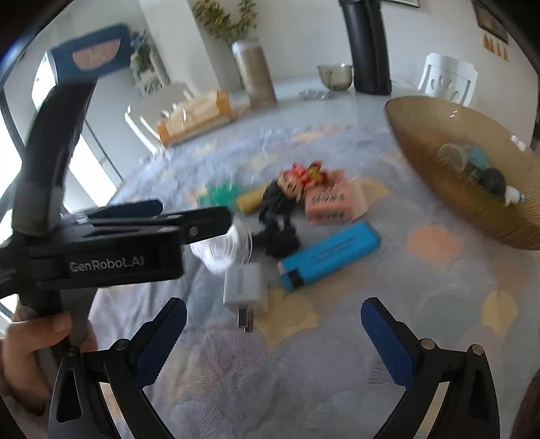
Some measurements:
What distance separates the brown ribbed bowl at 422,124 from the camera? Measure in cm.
20.5 centimetres

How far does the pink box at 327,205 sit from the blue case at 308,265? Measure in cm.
5.7 centimetres

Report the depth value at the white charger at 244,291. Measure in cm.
13.1 centimetres

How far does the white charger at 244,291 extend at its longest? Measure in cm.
4.7 centimetres

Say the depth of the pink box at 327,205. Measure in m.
0.170 metres

